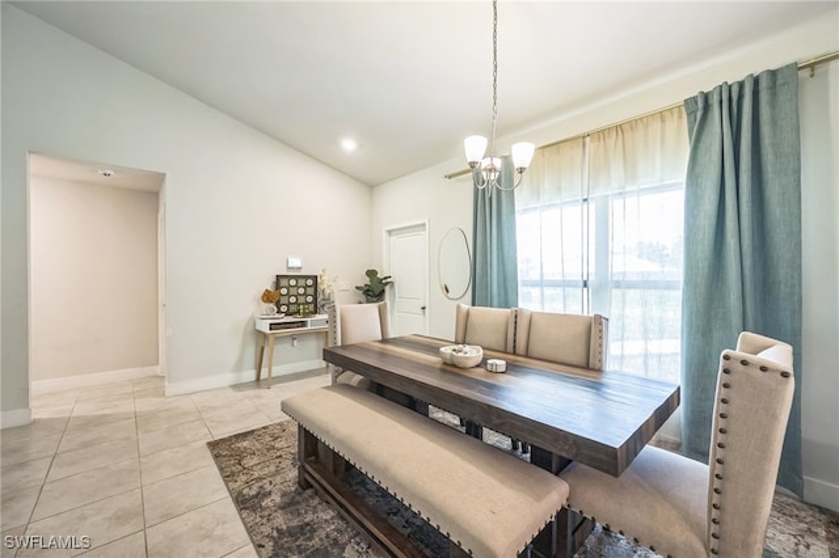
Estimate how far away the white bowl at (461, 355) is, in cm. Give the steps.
Endpoints: (440, 356), (483, 356)
Physical size ≈ 24.8 cm
Size in the image = 483 − 440 = 43 px
Focal length ≈ 330 px
Depth = focal length × physical size ÷ size in the image = 330 × 24.8 ÷ 43 = 190.3 cm
